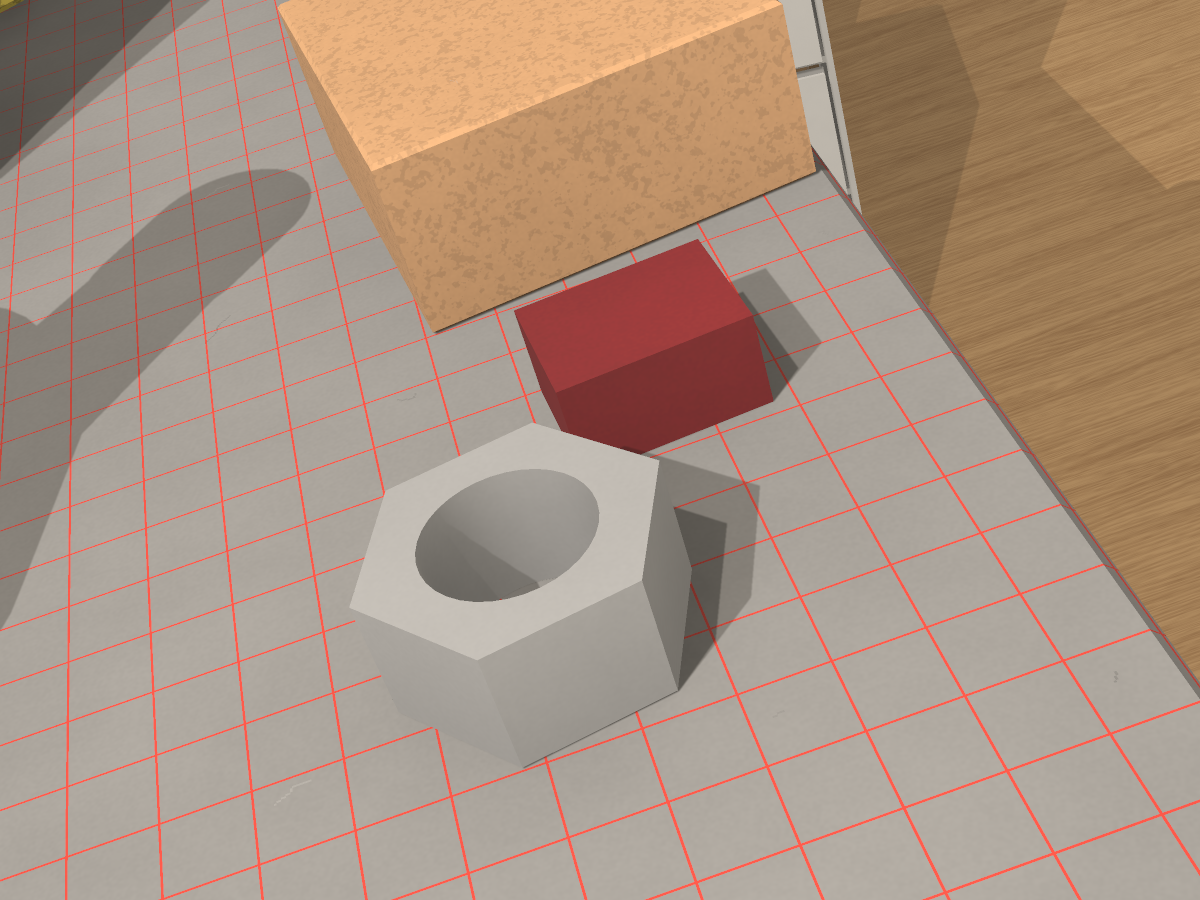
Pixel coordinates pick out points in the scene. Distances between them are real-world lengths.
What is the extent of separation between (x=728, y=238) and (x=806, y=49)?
1076 millimetres

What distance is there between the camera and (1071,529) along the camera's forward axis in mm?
237

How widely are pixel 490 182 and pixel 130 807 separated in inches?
4.58

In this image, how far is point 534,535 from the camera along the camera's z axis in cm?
24.9

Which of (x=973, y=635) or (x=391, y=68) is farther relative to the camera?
(x=391, y=68)

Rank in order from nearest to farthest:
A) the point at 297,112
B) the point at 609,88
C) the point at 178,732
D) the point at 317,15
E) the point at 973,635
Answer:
the point at 973,635 → the point at 178,732 → the point at 609,88 → the point at 317,15 → the point at 297,112

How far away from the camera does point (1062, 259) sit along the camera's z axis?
170.2cm

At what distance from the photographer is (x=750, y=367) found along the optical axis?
26.8 centimetres

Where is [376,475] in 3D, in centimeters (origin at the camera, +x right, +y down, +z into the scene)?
(-3.5, 0.4, 28.3)

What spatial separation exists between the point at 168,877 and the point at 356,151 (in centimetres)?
12.8

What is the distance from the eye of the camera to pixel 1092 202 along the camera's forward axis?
1.759m

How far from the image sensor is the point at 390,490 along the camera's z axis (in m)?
0.245

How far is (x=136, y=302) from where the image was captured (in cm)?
34.3

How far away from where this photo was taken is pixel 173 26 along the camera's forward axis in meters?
0.442

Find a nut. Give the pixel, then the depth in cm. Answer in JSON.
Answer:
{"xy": [549, 635], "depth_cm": 21.8}

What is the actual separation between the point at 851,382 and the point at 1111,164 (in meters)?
1.624

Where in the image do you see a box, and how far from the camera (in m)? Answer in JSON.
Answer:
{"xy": [546, 129], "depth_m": 0.295}

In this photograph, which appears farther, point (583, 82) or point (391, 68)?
point (391, 68)

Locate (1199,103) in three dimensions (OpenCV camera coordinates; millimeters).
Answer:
(614, -355, 1844)
